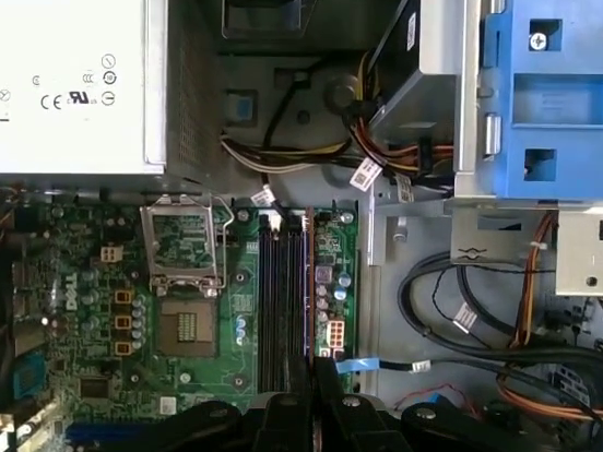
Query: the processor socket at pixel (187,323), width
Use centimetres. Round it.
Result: 4
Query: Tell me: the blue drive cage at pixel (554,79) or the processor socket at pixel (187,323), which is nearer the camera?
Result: blue drive cage
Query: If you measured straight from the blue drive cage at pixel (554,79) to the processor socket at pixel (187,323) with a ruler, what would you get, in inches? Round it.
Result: 10
